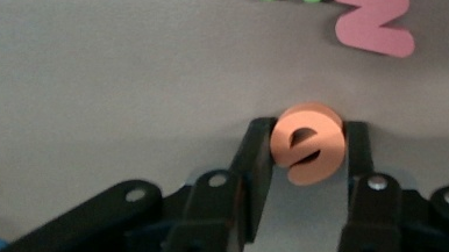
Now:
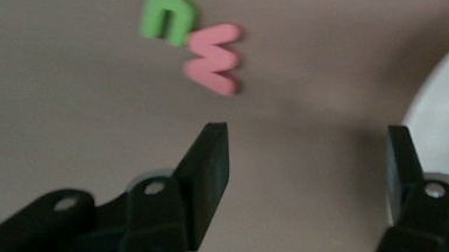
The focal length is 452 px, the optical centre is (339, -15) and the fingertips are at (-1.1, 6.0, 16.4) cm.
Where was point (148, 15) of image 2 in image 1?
out of view
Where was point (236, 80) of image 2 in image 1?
[415, 32]
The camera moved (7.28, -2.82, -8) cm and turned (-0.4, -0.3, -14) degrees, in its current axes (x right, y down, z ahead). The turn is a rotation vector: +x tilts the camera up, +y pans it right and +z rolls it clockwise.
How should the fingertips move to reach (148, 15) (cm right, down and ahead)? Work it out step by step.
Same point in image 1: out of view, so can't triangulate
Estimated depth ≈ 22.0 cm
Right of the camera = (x - centre x) · depth / focal length = (148 - 339) · 22.0 / 452 = -9.3 cm
Down from the camera = (y - centre y) · depth / focal length = (15 - (-15)) · 22.0 / 452 = 1.5 cm
Offset = (right, down, depth) - fingertips = (-9.3, 1.5, 22.0) - (-1.1, 6.0, 16.4) = (-8.2, -4.5, 5.6) cm
Would the fingertips close on that exact spot? no
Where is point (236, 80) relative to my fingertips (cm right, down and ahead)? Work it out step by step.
Same point in image 1: (415, 32)
Lens distortion: small
Without the rotation = (415, 32) rotated by (0.4, 0.3, 14) degrees = (404, 46)
Shift in x = 404 - 236 = 168 px
Pixels from centre = 404 - 339 = 65 px
Depth = (focal length · move right - pixels from centre · move ahead) / shift = (452 · 7.28 - 65 · (-8)) / 168 = (3290.56 - (-520)) / 168 = 3810.56 / 168 = 22.7 cm
Right of the camera = (x - centre x) · depth / focal length = (236 - 339) · 22.7 / 452 = -5.2 cm
Down from the camera = (y - centre y) · depth / focal length = (80 - (-15)) · 22.7 / 452 = 4.8 cm
Offset = (right, down, depth) - fingertips = (-5.2, 4.8, 22.7) - (-1.1, 6.0, 16.4) = (-4.1, -1.2, 6.3) cm
Would the fingertips close on that exact spot? no
